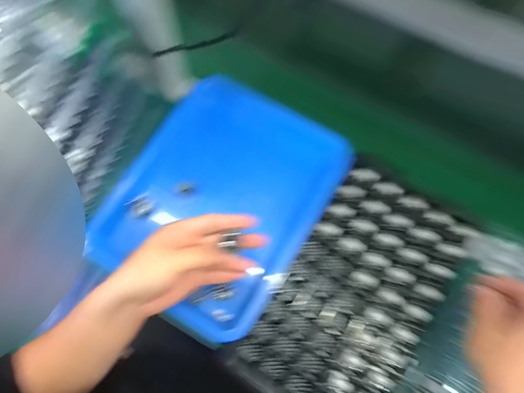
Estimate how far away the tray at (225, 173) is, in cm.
44.4
